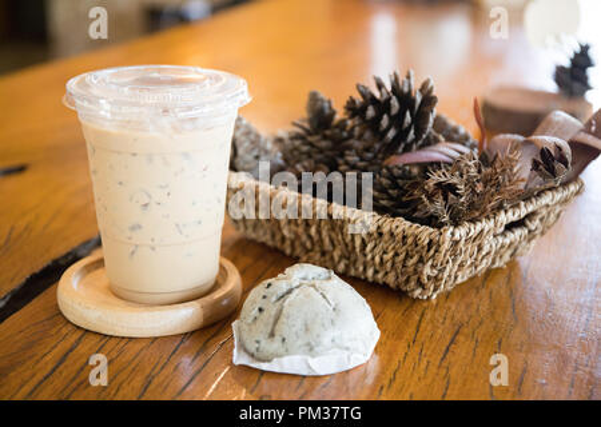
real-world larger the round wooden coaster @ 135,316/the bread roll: round wooden coaster
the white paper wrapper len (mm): 69
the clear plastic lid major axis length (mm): 99
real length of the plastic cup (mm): 131
